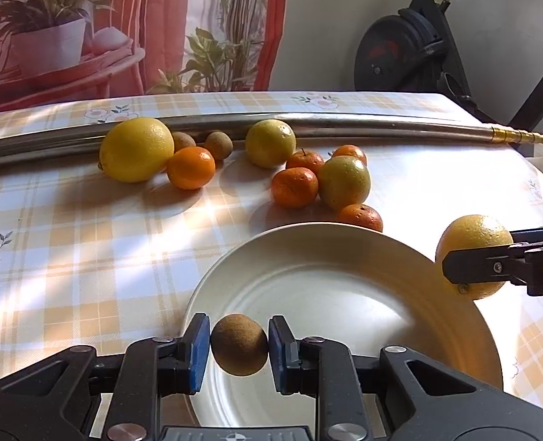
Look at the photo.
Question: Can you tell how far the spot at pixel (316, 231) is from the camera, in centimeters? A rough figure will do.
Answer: 26 centimeters

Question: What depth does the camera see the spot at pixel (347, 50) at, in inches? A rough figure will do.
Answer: 58 inches

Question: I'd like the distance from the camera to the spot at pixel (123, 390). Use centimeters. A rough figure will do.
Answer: 7 centimeters

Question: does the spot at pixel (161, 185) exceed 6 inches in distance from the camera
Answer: Yep

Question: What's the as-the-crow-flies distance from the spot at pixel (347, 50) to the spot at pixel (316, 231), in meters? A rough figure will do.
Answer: 1.46 meters

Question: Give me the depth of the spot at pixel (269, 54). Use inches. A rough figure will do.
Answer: 41 inches

